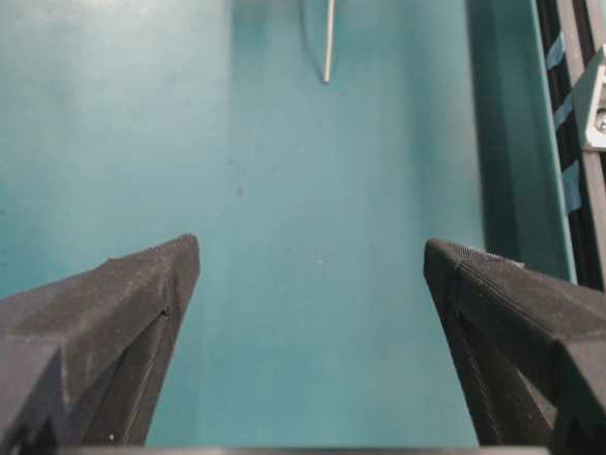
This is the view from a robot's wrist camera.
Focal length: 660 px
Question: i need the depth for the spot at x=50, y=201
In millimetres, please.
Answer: 267

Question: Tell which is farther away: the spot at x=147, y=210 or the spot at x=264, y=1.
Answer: spot at x=264, y=1

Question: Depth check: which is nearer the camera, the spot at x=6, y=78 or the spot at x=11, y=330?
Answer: spot at x=11, y=330

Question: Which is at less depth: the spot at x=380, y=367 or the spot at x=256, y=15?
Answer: spot at x=380, y=367

